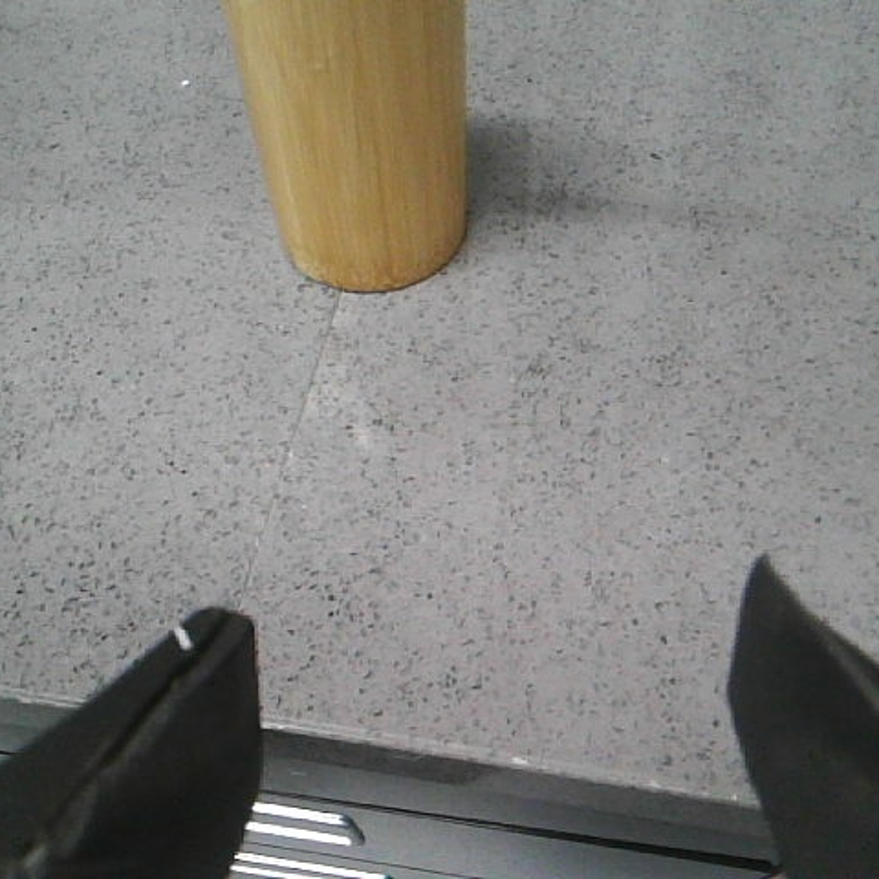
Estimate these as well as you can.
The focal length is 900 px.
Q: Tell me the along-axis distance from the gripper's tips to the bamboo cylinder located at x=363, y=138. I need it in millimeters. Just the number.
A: 221
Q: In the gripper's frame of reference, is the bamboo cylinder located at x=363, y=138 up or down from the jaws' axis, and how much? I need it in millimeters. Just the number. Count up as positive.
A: 52
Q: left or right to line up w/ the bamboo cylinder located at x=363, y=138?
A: left
